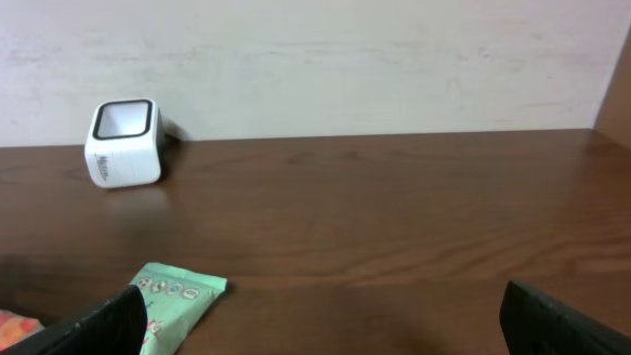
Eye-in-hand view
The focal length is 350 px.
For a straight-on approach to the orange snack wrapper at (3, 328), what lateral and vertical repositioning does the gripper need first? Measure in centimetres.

22.4 centimeters to the left; 12.2 centimeters down

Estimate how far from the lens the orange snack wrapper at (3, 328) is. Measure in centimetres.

24.7 centimeters

